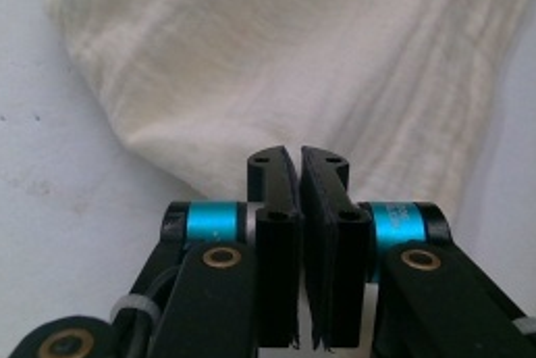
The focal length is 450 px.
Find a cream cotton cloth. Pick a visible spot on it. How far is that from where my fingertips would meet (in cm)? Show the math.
Where the fingertips would meet: pixel (290, 190), depth ≈ 11.2 cm
Cream cotton cloth: pixel (308, 30), depth ≈ 18.1 cm
Ahead = object depth - fingertip depth = 18.1 - 11.2 = 6.9 cm
Right of the fingertips ≈ 1.4 cm
Down from the fingertips ≈ -6.0 cm
Total distance = sqrt(ahead^2 + right^2 + down^2) = sqrt(6.9^2 + 1.4^2 + (-6.0)^2) = 9.3 cm
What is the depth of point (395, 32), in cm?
17.4
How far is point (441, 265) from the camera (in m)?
0.069
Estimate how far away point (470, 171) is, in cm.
14.7
